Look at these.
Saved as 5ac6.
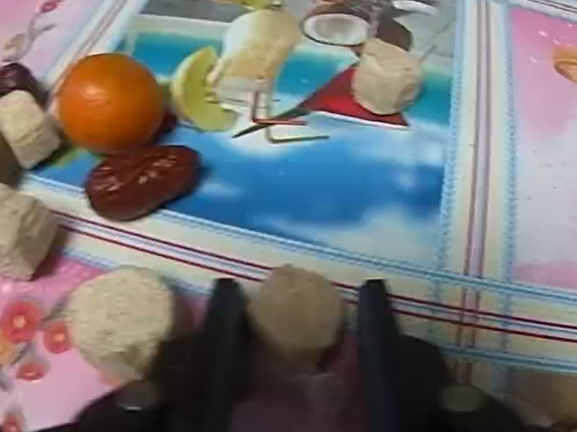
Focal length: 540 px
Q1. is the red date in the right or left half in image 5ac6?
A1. left

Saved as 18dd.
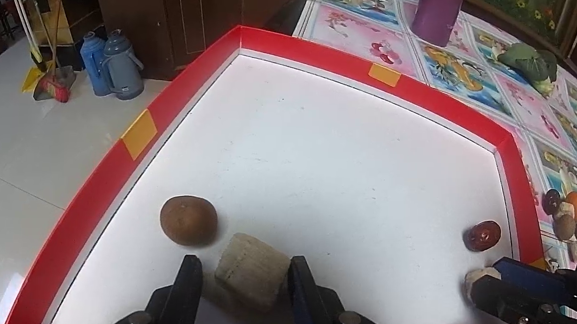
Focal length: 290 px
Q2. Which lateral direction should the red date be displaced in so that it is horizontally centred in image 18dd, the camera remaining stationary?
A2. left

